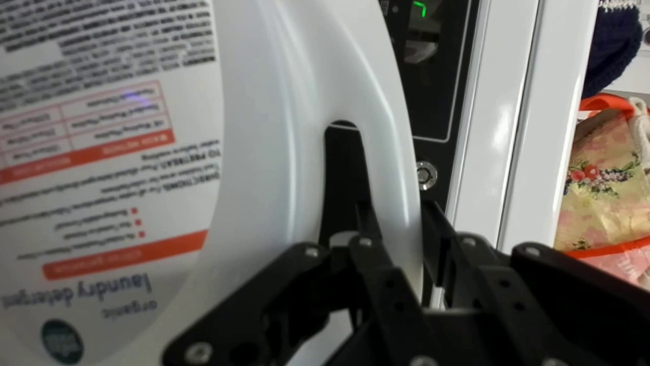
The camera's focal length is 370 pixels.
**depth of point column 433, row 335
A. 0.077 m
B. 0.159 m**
A.

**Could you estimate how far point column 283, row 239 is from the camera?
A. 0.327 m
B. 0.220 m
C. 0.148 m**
C.

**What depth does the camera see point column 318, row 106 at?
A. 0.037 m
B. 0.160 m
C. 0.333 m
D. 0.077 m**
B.

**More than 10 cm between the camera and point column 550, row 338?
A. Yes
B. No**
B.

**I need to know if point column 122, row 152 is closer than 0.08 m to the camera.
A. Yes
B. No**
B.

